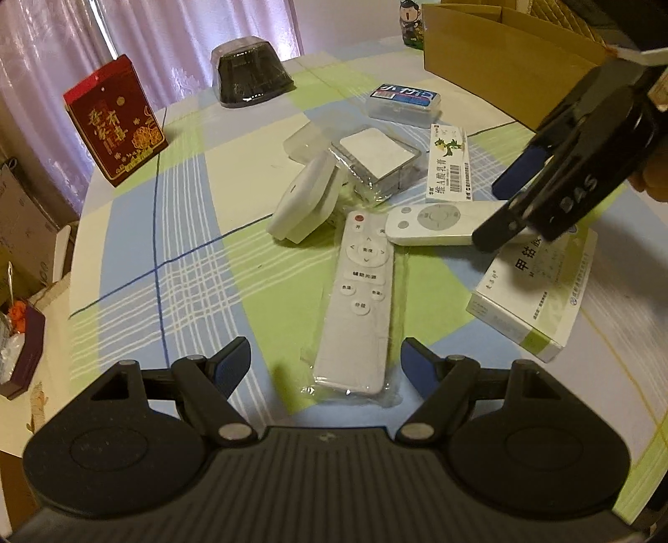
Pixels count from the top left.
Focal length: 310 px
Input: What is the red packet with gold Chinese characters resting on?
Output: It is resting on the table, on top of the checked tablecloth.
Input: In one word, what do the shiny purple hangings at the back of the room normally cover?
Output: Windows
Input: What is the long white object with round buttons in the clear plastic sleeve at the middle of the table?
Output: It is a remote control.
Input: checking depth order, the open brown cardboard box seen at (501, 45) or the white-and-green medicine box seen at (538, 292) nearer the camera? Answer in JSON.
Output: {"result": "white-and-green medicine box"}
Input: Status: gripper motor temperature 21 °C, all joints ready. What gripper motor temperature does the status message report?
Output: The gripper motor temperature is reported as 21 °C.
